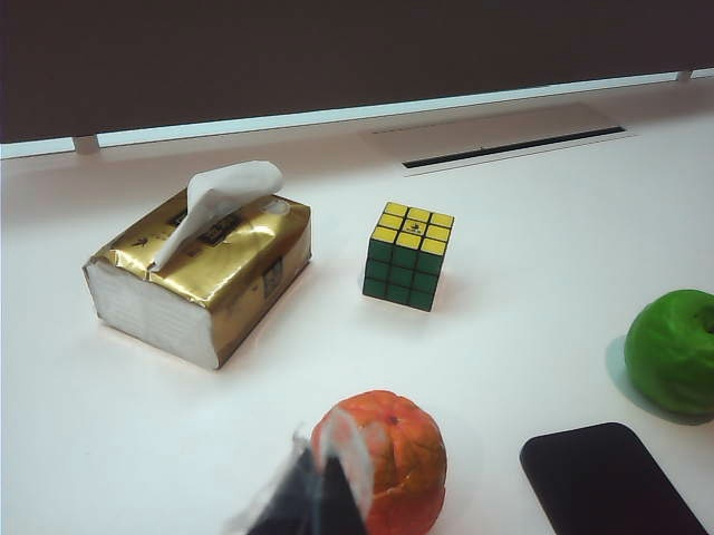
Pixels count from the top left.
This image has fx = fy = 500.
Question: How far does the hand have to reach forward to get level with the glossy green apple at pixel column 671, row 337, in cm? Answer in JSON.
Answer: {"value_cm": 20.3}

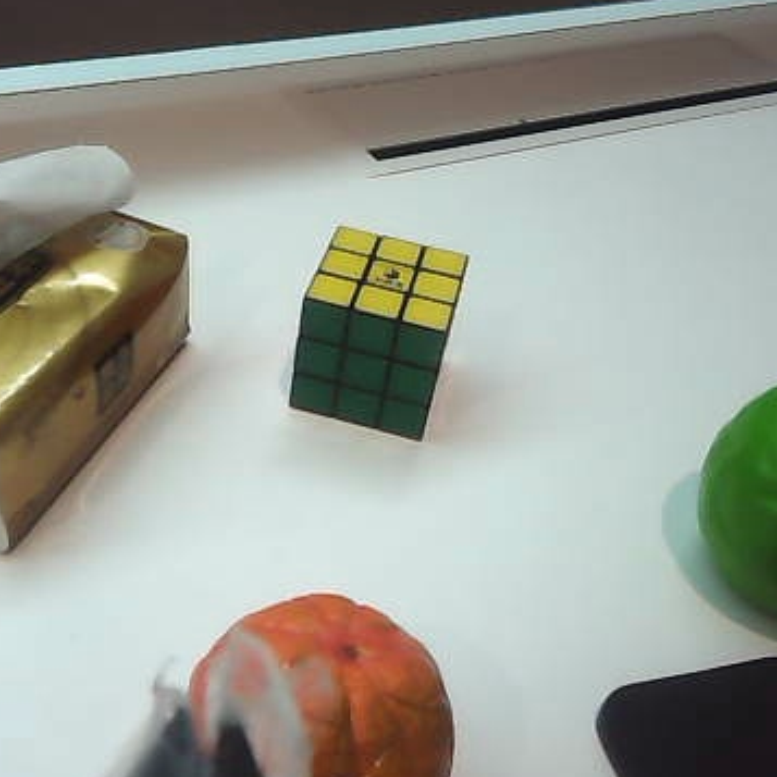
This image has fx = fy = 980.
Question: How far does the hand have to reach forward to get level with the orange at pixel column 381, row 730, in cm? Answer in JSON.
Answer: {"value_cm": 9.6}

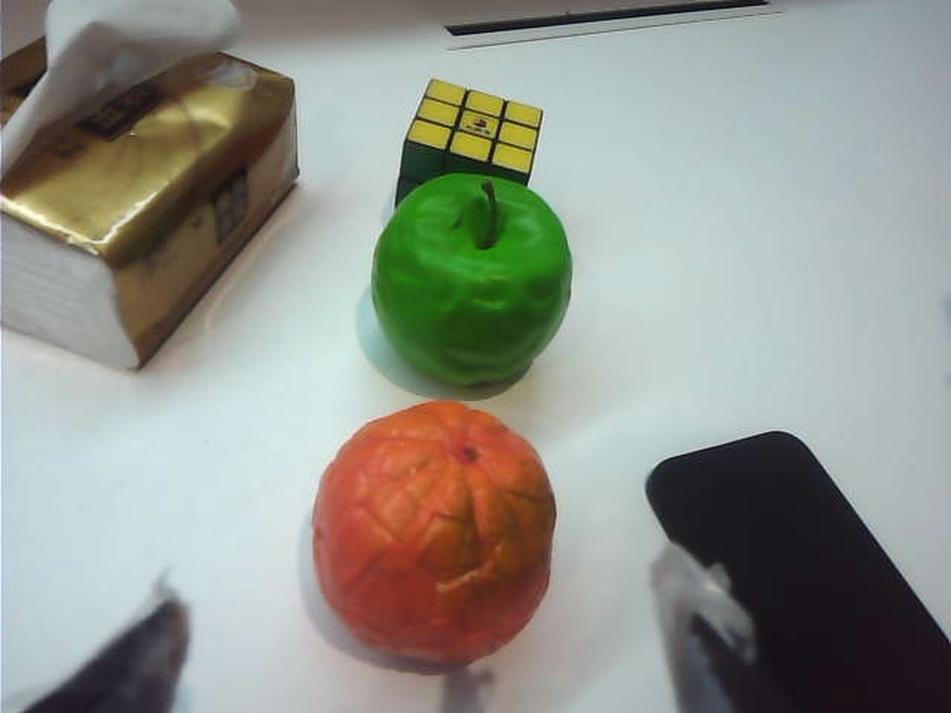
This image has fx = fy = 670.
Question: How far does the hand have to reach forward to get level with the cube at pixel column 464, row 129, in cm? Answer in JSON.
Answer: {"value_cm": 25.1}

